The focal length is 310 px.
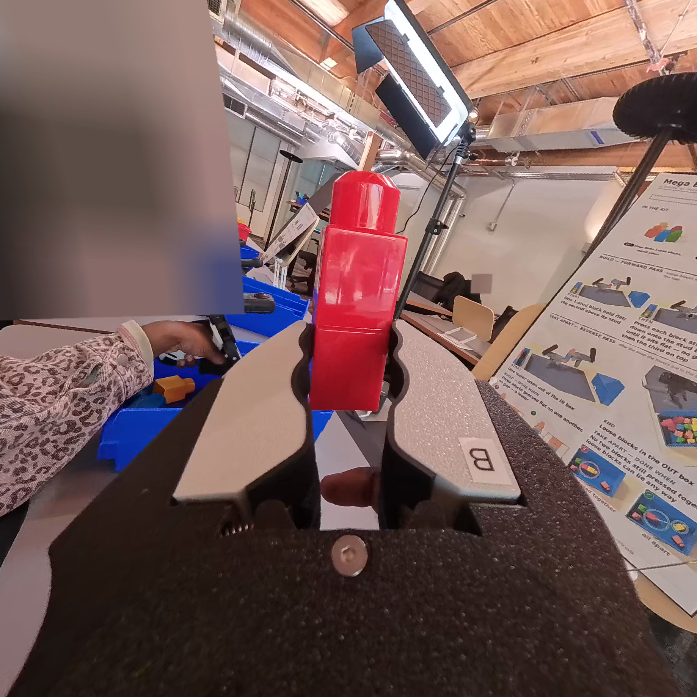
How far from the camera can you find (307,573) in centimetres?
4.9

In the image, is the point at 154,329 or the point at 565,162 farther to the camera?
the point at 565,162

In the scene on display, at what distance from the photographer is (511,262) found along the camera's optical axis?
4.84 metres

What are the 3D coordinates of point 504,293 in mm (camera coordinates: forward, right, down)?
(4846, 2503, -894)

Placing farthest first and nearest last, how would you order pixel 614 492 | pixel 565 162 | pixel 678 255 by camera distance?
pixel 565 162, pixel 678 255, pixel 614 492

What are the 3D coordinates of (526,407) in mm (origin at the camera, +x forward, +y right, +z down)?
(421, 246, 80)

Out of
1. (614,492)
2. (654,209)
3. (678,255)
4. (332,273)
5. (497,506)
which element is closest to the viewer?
(497,506)

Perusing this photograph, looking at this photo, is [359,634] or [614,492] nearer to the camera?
[359,634]

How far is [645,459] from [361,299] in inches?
15.49

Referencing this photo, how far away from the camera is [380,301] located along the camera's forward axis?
4.66 inches

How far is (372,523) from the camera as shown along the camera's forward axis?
44.3cm

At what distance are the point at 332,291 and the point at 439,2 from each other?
4577mm

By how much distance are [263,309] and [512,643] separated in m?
0.50

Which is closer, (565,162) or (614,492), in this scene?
(614,492)

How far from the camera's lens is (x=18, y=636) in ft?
0.78

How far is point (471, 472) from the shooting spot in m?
0.07

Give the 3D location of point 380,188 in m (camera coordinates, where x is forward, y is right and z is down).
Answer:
(0.108, 0.011, -0.057)

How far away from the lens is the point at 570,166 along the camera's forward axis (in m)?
4.07

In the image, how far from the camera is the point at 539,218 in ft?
15.06

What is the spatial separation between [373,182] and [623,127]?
1843 mm

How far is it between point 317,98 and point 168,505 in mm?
5457

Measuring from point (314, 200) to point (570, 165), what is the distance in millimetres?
4738

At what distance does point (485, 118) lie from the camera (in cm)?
448.3
